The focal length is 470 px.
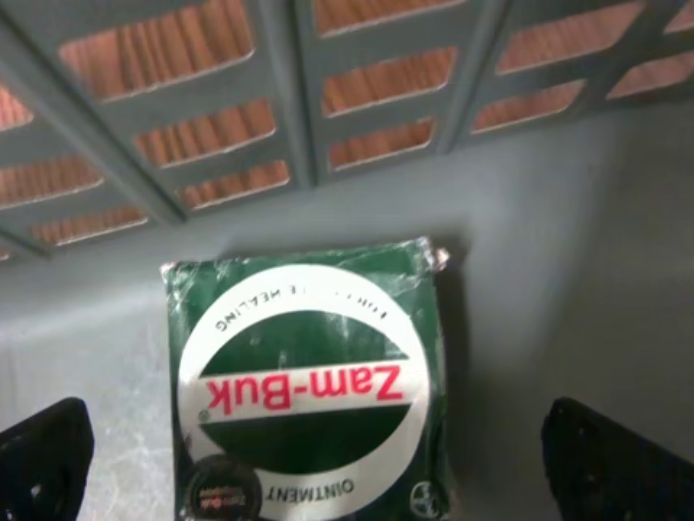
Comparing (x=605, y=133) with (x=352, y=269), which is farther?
(x=605, y=133)

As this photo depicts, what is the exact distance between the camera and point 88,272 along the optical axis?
12.8cm

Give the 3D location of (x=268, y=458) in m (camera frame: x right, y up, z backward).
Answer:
(-0.017, -0.042, -0.099)

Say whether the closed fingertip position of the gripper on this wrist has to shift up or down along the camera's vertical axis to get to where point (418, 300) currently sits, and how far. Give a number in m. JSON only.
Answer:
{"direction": "up", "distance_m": 0.025}

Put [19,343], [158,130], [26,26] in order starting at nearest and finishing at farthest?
[26,26]
[158,130]
[19,343]

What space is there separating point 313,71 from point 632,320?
10.7 centimetres

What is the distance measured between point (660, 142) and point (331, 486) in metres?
0.128

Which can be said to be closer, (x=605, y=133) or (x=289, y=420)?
(x=289, y=420)

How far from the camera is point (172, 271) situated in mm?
105

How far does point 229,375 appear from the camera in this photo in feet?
0.332

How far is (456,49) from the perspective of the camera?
9.1 cm

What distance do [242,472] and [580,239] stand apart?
4.20 inches

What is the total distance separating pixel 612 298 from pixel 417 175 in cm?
6.2

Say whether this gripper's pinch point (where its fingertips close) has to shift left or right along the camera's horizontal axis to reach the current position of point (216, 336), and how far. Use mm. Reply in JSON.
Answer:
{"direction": "left", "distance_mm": 21}

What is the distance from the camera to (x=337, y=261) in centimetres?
10.6

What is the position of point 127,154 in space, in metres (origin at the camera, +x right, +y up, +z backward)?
(-0.042, 0.020, -0.087)

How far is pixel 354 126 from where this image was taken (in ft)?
0.347

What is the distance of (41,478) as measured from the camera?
78 millimetres

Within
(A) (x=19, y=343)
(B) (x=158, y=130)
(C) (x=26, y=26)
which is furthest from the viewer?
(A) (x=19, y=343)

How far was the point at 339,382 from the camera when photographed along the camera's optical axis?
10.2 cm

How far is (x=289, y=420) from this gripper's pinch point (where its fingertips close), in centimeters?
0.7

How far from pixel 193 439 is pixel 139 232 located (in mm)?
58

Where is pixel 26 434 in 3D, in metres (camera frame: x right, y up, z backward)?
(-0.054, -0.029, -0.074)

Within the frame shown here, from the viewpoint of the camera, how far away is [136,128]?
81mm

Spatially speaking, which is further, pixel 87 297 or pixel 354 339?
pixel 87 297

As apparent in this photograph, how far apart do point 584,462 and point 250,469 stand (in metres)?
0.064

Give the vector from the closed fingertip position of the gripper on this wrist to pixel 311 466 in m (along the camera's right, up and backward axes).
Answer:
(0.000, -0.010, -0.005)
